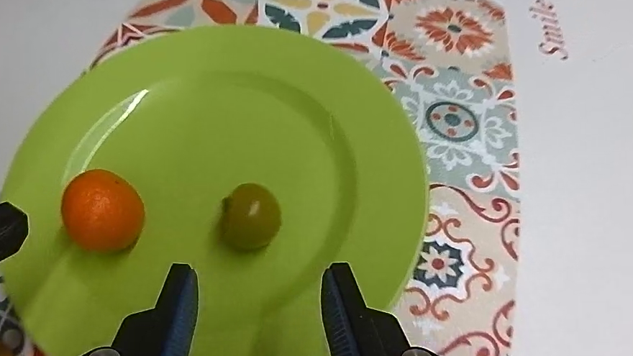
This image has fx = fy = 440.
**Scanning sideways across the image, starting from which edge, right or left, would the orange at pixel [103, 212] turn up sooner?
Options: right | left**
left

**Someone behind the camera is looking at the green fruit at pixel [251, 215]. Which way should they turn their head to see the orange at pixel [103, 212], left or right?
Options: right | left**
left

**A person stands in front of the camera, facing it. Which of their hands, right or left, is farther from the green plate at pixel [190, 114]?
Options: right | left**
left

